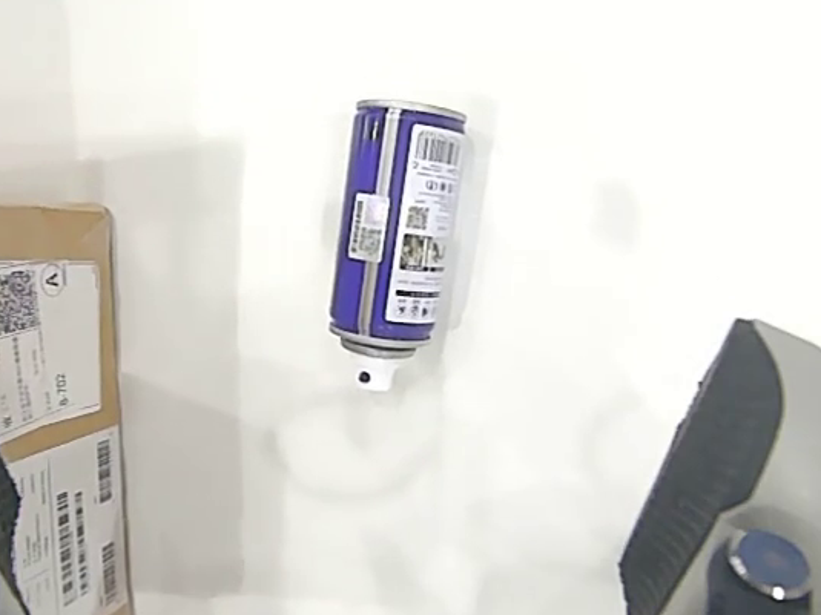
Q1. What gripper opening do I need for the spray can?
A1. 43 millimeters

Q2. What depth does the camera see the spray can at?
A2. 279 millimeters

Q3. How far does the spray can extend at its longest?
A3. 118 millimeters

